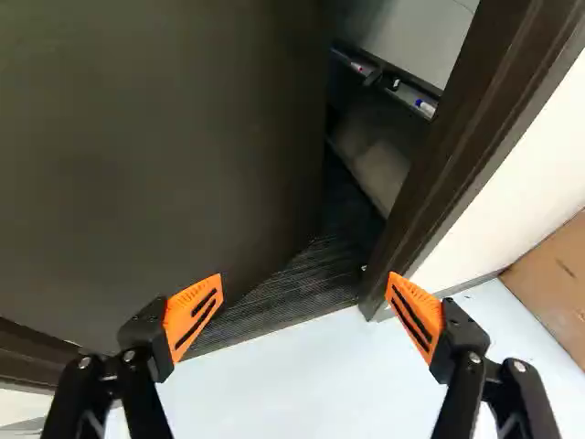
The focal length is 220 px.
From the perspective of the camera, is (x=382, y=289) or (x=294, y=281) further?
(x=294, y=281)

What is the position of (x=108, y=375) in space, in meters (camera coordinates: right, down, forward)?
(-0.090, 0.069, 0.099)

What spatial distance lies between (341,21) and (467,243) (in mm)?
1278

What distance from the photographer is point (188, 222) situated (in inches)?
23.30

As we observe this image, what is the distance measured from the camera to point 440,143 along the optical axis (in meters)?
0.399

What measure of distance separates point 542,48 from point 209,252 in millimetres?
811

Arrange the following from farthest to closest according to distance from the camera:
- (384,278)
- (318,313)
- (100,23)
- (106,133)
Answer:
(318,313) > (384,278) > (106,133) > (100,23)

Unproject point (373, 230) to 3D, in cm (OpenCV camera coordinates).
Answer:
(42.6, 1.3, 127.7)

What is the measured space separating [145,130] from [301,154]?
45.8 cm

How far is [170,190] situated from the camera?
0.507m

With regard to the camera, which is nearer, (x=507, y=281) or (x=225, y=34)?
(x=225, y=34)

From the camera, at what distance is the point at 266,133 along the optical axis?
604mm

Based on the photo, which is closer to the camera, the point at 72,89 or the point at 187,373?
the point at 72,89

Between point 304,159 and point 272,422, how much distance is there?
0.946m

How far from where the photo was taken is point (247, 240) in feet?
2.687

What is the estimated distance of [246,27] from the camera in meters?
0.422

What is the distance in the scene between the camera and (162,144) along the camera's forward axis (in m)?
0.440

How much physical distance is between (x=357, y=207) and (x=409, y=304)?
1289 millimetres

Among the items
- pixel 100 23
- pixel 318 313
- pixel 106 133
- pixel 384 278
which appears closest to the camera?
pixel 100 23

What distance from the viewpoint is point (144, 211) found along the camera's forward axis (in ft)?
1.619

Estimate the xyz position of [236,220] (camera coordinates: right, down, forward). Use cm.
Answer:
(-21.1, -2.3, 71.6)

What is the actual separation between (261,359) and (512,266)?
3.973 ft

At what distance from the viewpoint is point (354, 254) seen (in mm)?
1166
